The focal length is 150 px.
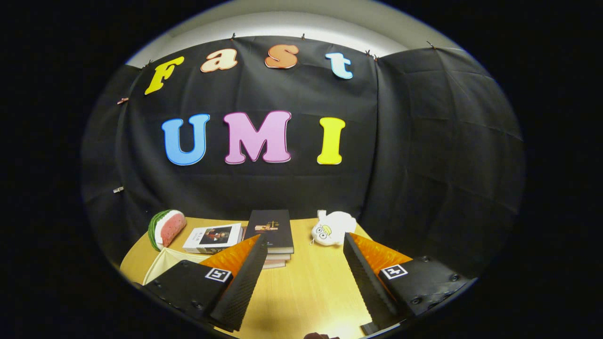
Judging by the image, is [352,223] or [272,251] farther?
[352,223]

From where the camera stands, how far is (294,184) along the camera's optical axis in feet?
2.86

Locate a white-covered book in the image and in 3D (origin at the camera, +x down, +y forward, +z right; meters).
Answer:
(213, 238), at (0.279, 0.471, -0.358)

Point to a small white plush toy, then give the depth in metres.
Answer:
(332, 228), 0.555 metres

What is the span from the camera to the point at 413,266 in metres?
0.06

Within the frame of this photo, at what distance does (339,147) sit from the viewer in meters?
0.90

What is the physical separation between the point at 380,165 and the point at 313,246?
73.5 centimetres

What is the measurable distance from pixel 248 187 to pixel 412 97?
117.4cm

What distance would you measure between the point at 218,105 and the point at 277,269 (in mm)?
899

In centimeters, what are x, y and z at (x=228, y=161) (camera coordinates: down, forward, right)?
(-8.3, 73.8, -40.5)

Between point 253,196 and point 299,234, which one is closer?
point 299,234

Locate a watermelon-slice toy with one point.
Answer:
(165, 228)

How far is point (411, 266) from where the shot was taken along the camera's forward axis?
2.41 inches

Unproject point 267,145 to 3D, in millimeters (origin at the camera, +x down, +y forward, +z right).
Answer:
(-178, 777, -201)

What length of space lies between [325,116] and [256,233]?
0.76m

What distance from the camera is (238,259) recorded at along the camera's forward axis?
0.09 m

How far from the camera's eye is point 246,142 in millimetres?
741

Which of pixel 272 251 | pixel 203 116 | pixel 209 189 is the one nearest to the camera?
pixel 272 251

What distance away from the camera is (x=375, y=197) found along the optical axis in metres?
1.00

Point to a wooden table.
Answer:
(306, 292)

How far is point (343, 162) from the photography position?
36.57 inches
